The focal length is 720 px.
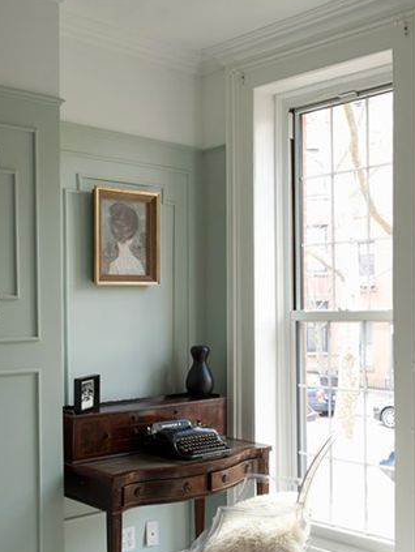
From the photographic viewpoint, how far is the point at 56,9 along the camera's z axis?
3.00m

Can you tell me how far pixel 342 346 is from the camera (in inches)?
134

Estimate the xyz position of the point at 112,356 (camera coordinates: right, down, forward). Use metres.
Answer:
(-0.45, 0.38, 3.41)

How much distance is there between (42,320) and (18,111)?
2.67ft

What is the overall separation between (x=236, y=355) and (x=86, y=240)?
933mm

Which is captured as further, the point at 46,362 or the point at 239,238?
the point at 239,238

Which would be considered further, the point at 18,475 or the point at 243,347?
the point at 243,347

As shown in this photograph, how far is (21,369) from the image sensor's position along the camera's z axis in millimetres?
2786

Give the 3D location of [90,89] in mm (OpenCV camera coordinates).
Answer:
(-539, -855, 3403)

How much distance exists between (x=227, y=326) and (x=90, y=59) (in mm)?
1427

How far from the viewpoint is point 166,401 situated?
3407mm

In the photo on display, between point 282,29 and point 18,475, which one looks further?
point 282,29

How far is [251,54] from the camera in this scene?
3611 millimetres

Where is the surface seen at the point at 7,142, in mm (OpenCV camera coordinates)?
(-765, -505, 2798)

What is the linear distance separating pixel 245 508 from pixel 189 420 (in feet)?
2.06

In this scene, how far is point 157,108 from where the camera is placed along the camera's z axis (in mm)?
3690

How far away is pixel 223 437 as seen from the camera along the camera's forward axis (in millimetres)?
3478

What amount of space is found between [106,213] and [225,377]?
3.40 ft

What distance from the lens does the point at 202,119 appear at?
3899mm

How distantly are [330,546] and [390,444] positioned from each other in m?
0.59

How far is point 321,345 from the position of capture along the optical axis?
3.50m
